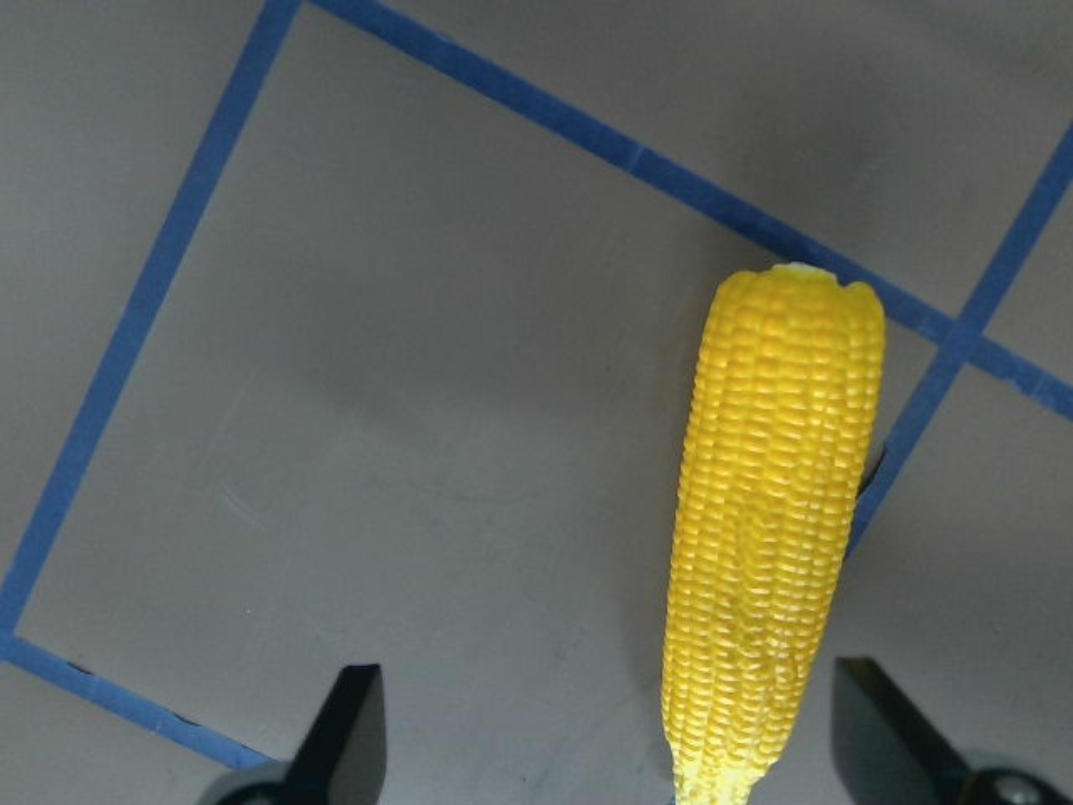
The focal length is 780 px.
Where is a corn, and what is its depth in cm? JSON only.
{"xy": [792, 347], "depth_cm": 20.9}
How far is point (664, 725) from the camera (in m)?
0.25
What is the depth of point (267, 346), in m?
0.25
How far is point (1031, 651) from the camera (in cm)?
26.8
